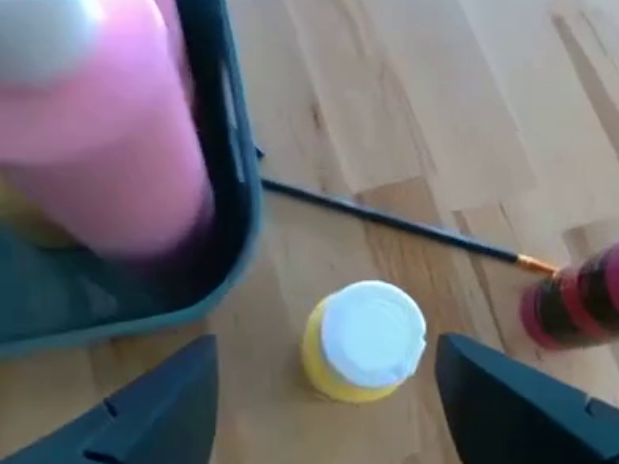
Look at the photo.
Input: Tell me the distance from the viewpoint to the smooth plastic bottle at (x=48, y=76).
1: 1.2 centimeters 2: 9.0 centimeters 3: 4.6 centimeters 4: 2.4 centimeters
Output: 2
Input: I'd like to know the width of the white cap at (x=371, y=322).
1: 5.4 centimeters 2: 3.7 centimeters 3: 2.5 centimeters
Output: 3
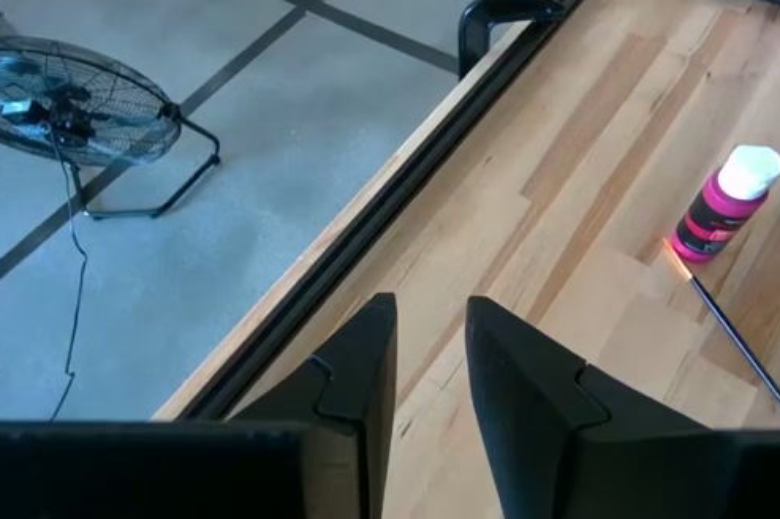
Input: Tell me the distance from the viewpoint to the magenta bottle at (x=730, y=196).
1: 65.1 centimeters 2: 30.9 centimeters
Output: 2
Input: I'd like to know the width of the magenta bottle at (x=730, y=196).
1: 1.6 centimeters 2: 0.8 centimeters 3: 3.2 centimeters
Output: 3
